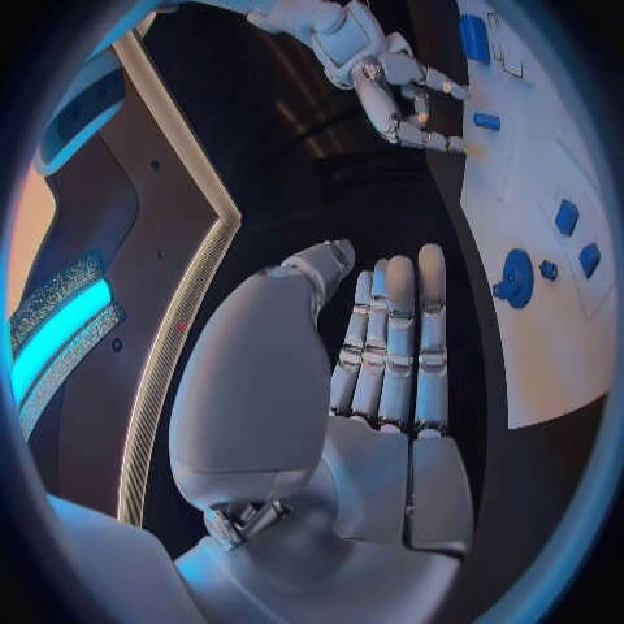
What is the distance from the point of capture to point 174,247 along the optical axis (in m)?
1.041

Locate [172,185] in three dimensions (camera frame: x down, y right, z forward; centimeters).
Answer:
(-74.0, -105.6, 90.8)

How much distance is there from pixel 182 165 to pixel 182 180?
9.4cm

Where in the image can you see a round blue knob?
(514,276)

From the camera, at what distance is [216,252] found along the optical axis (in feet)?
4.446

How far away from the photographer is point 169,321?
1.080 m

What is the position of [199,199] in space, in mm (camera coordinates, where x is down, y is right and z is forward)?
(-722, -940, 1135)

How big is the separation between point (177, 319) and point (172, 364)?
1.011ft

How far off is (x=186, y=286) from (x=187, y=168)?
765 mm

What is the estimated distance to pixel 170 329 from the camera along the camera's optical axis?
3.593ft

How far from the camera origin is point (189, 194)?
104.7 centimetres

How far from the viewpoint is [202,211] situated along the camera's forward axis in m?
1.176

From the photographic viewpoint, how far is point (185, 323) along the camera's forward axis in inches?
47.07

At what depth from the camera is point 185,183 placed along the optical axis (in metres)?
0.996
